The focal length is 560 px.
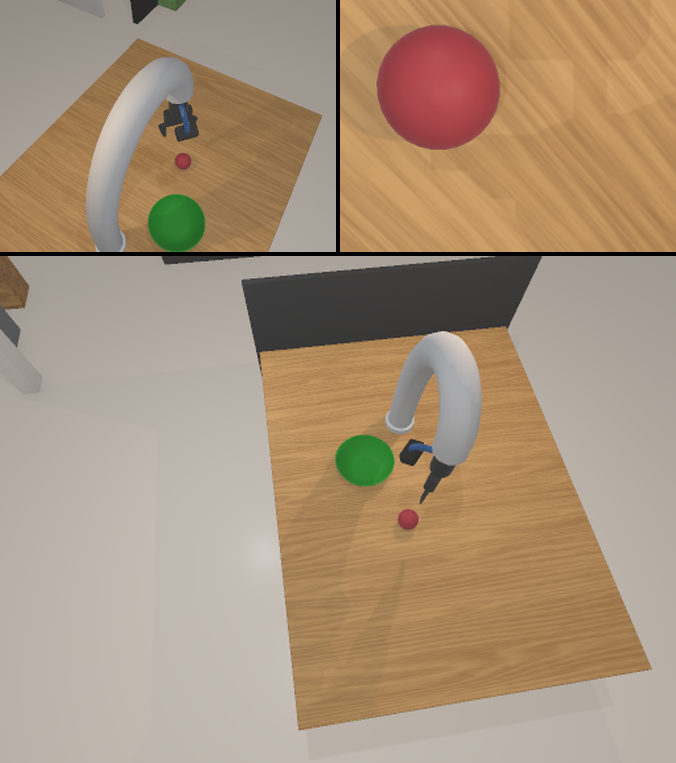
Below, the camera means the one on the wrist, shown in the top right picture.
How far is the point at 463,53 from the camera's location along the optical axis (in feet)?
0.79

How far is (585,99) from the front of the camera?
0.974 ft

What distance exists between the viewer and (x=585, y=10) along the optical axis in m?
0.29

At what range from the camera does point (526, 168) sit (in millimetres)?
305
